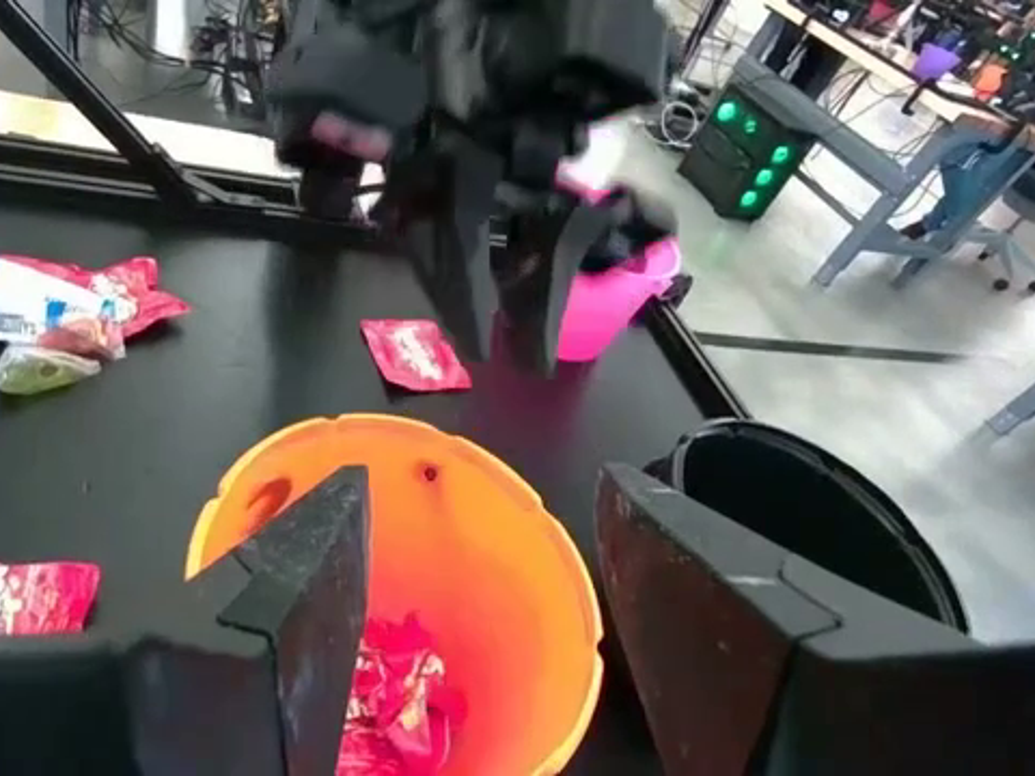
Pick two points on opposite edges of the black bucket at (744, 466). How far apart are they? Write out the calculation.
Physical size ≈ 16.7 cm
Opposite edges: (687, 436), (947, 576)
Apparent size = √((947 − 687)² + (576 − 436)²) = 295 px
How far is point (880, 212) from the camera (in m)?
2.937
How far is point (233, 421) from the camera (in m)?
0.495
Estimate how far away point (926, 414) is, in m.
2.636
